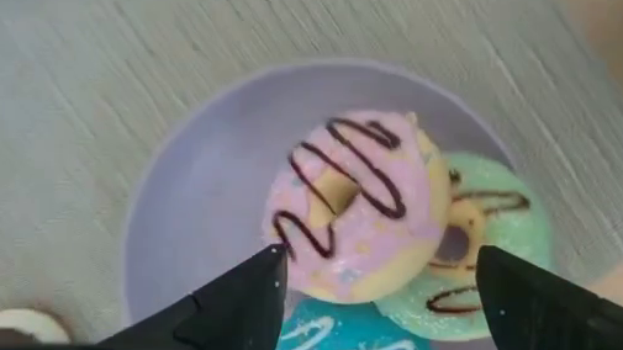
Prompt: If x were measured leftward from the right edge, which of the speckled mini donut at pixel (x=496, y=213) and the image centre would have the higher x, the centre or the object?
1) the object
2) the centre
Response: 2

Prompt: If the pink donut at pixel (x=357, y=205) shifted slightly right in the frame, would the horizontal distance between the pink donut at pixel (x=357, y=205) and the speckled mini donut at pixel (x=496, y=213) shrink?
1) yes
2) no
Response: 1

